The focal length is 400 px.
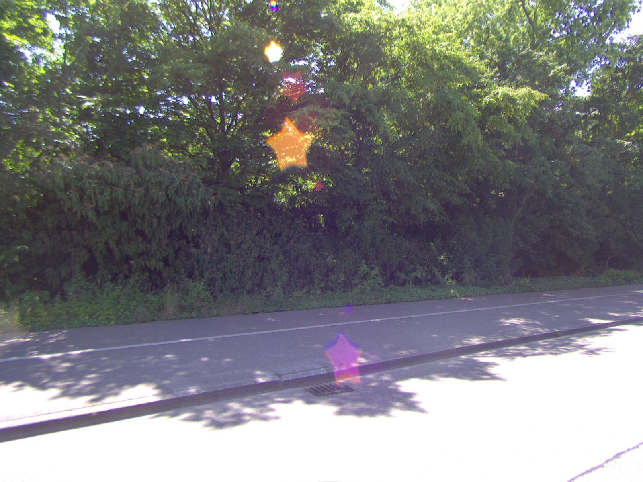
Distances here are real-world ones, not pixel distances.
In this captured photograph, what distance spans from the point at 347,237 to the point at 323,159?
7.80 feet

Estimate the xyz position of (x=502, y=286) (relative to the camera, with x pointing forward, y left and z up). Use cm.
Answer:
(1388, -642, -155)

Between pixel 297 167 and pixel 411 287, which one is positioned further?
pixel 411 287

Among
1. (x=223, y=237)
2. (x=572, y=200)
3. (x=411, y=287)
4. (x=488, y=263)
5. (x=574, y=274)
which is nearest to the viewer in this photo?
(x=223, y=237)

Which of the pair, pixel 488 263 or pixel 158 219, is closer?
pixel 158 219

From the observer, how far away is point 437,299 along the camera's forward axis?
1133 cm

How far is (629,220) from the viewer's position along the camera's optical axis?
20127 mm

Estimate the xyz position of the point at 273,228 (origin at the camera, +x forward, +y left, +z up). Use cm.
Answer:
(1231, 147, 37)

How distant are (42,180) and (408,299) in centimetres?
897

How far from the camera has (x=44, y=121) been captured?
801 centimetres

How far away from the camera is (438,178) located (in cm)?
1266

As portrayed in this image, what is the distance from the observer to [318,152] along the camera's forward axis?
11406 millimetres

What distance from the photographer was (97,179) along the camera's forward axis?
26.9 ft

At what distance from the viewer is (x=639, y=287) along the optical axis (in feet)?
49.3

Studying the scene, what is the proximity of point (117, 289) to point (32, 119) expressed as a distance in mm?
3639

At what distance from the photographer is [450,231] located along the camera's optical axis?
14675 mm

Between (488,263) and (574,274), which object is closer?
(488,263)

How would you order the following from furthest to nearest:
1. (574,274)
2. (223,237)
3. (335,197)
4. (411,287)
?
(574,274), (335,197), (411,287), (223,237)

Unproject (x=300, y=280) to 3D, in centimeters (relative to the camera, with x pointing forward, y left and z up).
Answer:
(1164, 62, -111)

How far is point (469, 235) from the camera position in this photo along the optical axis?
1364cm

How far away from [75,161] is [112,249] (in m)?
2.07

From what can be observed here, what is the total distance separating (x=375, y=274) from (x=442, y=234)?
17.0 ft

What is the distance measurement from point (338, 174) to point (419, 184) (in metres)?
3.34
